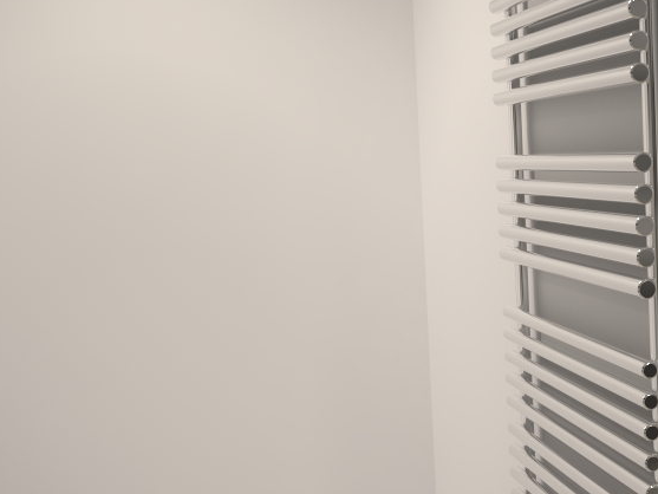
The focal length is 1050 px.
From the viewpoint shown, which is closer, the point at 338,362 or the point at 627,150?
the point at 627,150

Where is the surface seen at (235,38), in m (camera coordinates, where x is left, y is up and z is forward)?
(0.19, 0.43, 2.16)

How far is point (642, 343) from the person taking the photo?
1.25 metres

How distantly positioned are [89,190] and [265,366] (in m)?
0.52

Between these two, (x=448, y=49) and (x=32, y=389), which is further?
(x=32, y=389)

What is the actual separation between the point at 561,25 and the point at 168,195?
1084 mm

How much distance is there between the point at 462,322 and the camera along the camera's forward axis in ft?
6.59

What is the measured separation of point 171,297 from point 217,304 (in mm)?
96

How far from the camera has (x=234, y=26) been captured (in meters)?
2.16

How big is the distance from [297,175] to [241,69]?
0.82 ft

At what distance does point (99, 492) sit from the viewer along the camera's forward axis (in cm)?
219

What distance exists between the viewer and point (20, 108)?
211 centimetres

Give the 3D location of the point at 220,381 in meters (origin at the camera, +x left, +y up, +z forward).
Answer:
(0.23, -0.28, 2.21)

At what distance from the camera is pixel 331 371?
225 cm

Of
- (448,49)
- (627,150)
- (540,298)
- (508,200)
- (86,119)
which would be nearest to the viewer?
(627,150)

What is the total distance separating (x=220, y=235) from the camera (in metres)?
2.19

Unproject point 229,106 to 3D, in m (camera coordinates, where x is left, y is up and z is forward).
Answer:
(0.21, 0.29, 2.17)

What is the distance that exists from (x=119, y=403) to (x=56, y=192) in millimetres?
454

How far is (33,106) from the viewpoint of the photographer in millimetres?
2109

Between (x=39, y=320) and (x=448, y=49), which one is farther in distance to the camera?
(x=39, y=320)

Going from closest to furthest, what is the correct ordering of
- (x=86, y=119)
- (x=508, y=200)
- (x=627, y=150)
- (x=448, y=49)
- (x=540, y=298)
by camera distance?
(x=627, y=150), (x=540, y=298), (x=508, y=200), (x=448, y=49), (x=86, y=119)

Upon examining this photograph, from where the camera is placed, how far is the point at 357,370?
2.26 metres

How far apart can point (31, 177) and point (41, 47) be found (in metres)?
0.26
